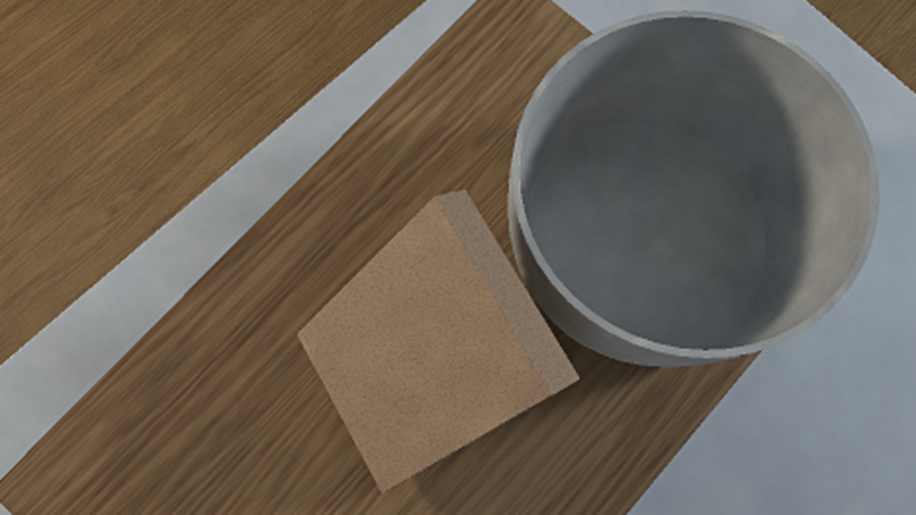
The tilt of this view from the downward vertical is 14°.
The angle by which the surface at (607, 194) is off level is 0°.
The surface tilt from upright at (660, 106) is 11°.
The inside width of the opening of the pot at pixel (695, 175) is 23 centimeters.
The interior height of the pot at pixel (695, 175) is 14 centimeters.
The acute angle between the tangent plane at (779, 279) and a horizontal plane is 80°.
